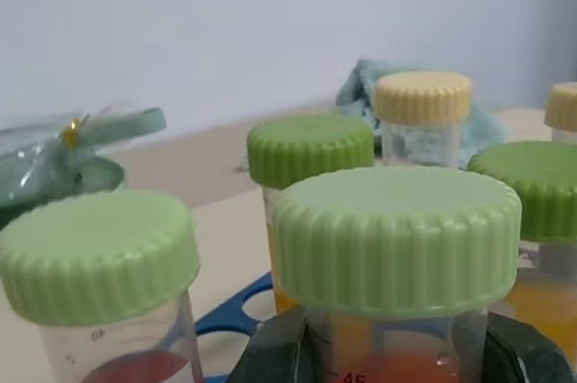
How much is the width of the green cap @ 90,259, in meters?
0.035

